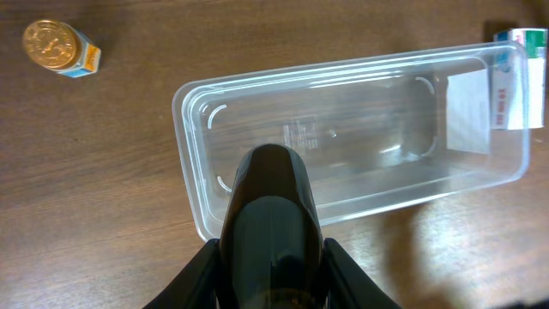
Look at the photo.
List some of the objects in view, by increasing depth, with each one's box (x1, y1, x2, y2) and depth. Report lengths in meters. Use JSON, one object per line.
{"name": "small bottle with gold cap", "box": [23, 20, 100, 77], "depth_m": 0.229}
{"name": "clear plastic container", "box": [172, 42, 529, 239], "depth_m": 0.346}

